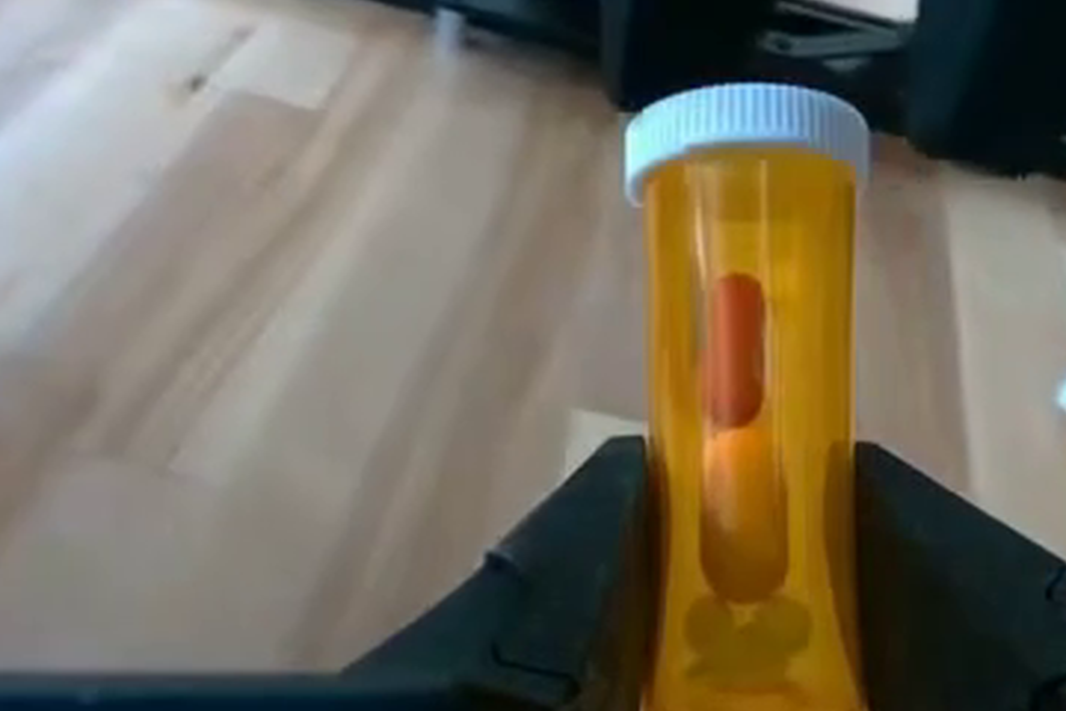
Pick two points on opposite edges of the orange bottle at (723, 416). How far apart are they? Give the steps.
Actual size ≈ 2.0 cm
Endpoints: (649, 416), (851, 416)
Size in pixels = 851 - 649 = 202 px
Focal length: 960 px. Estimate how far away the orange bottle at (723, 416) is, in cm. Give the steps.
Distance = focal length · actual size / size in pixels = 960 · 2.0 / 202 = 9.5 cm
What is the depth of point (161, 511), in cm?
25.6
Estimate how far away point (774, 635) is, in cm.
8.9
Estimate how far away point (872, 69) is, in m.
0.43
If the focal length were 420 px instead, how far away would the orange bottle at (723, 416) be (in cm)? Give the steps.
Distance = focal length · actual size / size in pixels = 420 · 2.0 / 202 = 4.2 cm
